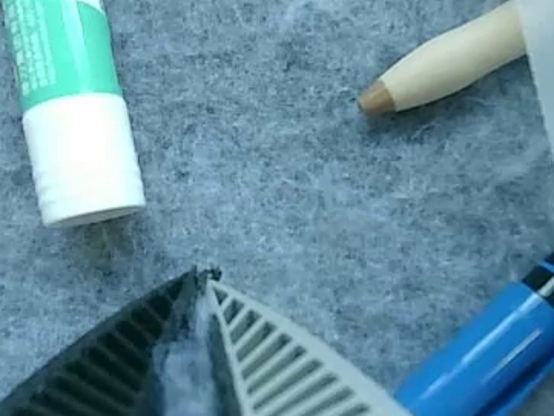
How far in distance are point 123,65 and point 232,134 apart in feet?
0.090

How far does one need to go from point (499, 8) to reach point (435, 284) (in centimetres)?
5.3

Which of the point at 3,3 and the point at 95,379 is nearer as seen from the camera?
the point at 95,379

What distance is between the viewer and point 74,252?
141mm

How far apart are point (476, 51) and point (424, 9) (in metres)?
0.015

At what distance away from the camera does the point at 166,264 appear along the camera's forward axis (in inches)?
5.49

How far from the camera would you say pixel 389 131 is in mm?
138

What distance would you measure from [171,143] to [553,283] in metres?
0.076

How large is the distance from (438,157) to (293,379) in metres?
0.058

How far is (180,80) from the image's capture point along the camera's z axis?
14.1cm

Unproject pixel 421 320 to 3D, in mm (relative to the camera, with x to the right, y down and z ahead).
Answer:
(27, 21, 136)

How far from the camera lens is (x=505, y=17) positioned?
0.131 m

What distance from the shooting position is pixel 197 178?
0.140 m

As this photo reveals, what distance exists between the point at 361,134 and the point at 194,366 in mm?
56

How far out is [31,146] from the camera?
5.06 inches

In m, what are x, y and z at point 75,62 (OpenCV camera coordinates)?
(-0.037, -0.027, 0.126)

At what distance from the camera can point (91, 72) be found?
127 mm

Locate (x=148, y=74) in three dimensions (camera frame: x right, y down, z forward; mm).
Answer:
(-27, -28, 142)

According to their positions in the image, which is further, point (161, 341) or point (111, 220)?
point (111, 220)

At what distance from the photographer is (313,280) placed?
138mm
